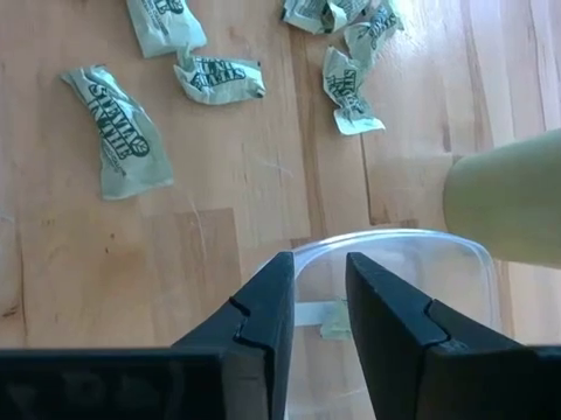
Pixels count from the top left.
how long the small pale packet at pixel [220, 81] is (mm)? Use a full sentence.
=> The real-world length of the small pale packet at pixel [220, 81] comes to approximately 43 millimetres.
